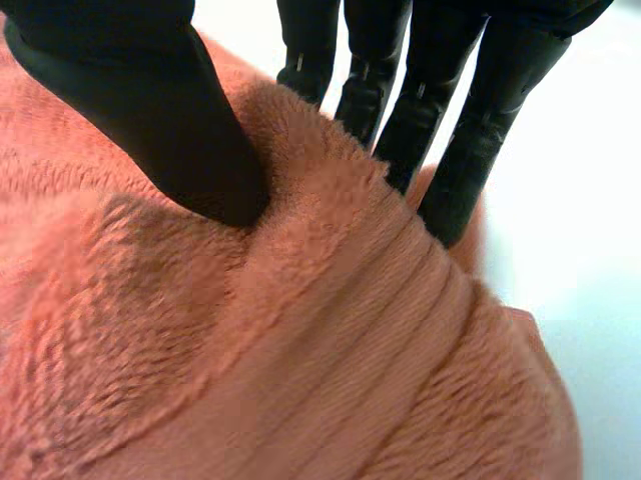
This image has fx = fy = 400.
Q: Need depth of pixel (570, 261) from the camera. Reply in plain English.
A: It's 14.5 inches away.
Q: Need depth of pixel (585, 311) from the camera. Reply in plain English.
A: It's 13.7 inches away.
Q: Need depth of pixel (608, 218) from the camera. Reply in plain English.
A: It's 15.3 inches away.
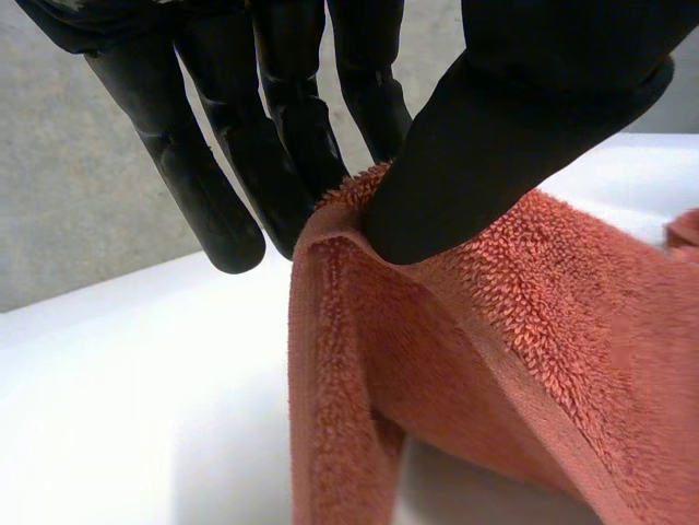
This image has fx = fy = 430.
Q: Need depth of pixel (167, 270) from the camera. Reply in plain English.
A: It's 25.7 inches away.
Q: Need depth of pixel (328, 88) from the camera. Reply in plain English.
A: It's 27.9 inches away.
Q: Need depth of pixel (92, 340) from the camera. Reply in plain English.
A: It's 19.9 inches away.
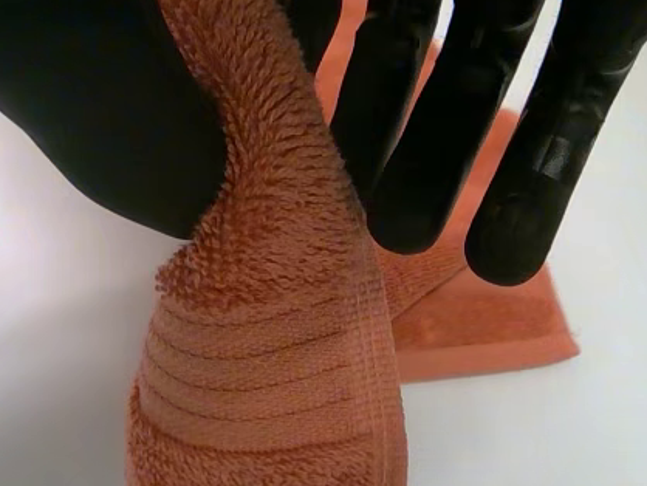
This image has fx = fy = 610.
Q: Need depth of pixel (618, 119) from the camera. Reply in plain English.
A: It's 23.3 inches away.
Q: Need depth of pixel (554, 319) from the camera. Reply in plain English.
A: It's 16.0 inches away.
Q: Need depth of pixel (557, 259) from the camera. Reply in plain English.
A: It's 17.9 inches away.
